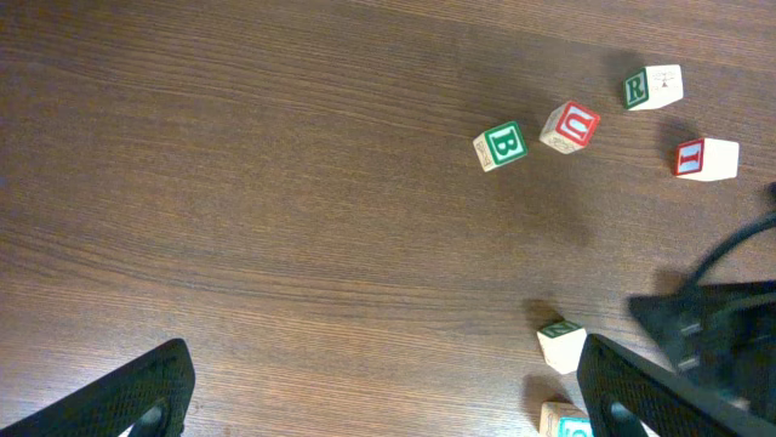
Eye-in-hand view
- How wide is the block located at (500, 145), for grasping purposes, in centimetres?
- Something like 3.7 centimetres.
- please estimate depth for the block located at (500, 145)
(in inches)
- Maybe 12.6 inches.
